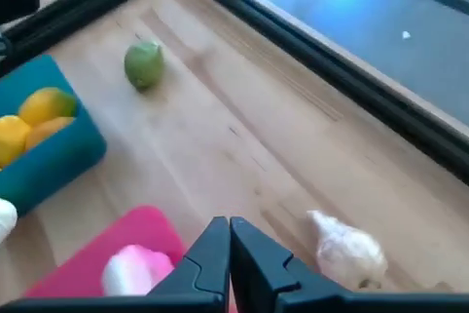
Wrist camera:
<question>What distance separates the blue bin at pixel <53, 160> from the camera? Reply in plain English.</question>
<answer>It's about 30.0 cm away.</answer>
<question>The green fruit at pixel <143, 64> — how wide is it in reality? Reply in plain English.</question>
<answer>It measures about 4.5 cm.</answer>
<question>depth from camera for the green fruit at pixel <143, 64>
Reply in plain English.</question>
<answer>Roughly 35.3 cm.</answer>
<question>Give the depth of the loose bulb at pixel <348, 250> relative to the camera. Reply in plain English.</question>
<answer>Estimated at 20.6 cm.</answer>
